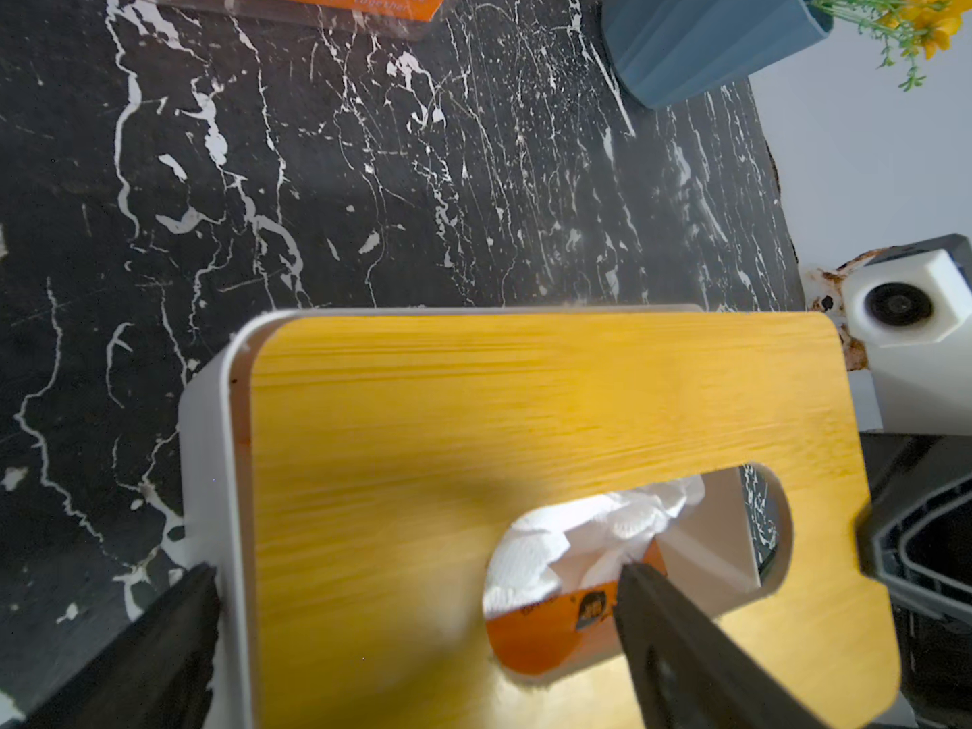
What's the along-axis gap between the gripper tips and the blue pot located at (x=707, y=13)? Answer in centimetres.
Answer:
30.9
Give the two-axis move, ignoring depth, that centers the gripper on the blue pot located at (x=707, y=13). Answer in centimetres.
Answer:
19.5 to the right, 13.1 up
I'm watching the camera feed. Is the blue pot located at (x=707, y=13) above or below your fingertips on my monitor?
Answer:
above
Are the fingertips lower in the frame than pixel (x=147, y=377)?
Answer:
yes
